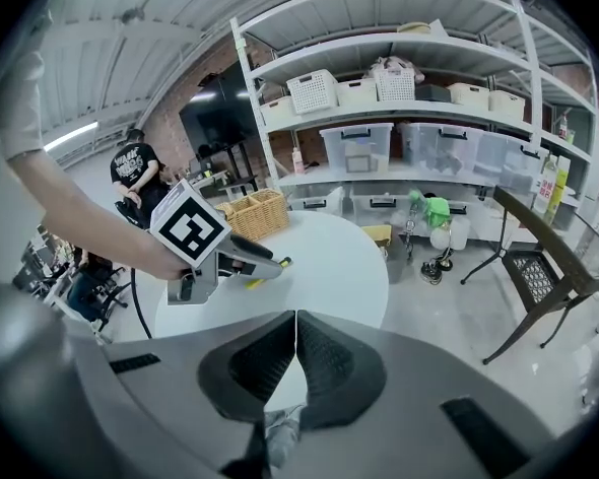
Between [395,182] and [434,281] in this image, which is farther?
[395,182]

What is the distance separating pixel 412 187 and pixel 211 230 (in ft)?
4.076

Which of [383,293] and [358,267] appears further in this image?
[358,267]

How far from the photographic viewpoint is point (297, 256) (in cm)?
31.2

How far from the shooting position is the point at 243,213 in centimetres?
34.1

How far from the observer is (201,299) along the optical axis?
0.198m

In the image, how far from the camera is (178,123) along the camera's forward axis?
1.796 metres

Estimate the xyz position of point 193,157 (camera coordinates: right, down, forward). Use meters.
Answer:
(-1.808, -1.402, 2.129)

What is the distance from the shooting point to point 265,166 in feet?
6.033

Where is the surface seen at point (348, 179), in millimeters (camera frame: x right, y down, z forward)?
(325, -399, 951)

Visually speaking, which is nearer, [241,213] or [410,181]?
[241,213]

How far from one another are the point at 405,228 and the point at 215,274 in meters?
1.176

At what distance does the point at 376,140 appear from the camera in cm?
72.3

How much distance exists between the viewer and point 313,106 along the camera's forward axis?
729 mm

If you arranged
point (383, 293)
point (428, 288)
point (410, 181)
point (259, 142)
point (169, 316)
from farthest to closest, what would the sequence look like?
point (259, 142) → point (410, 181) → point (428, 288) → point (169, 316) → point (383, 293)

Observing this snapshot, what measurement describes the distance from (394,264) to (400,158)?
0.953 meters

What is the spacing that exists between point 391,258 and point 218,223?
3.305 ft

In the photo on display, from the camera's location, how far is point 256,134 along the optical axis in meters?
1.209

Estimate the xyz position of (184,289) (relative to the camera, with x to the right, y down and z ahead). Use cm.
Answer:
(-16.3, 7.1, 18.1)

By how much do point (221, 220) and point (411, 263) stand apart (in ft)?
4.049

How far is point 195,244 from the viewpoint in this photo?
14.6cm

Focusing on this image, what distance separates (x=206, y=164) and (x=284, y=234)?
7.527 feet

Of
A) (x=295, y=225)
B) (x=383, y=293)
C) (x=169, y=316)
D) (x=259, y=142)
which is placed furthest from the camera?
(x=259, y=142)
